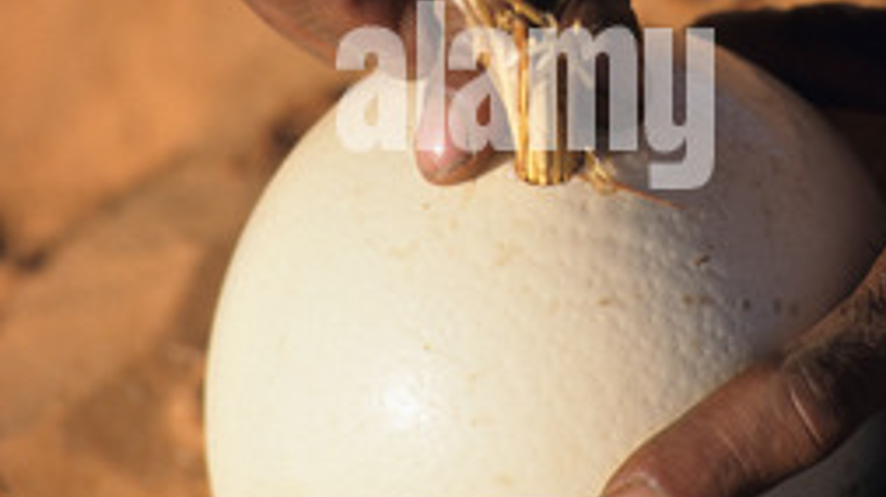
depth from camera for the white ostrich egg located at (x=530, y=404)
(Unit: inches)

about 18.9 inches

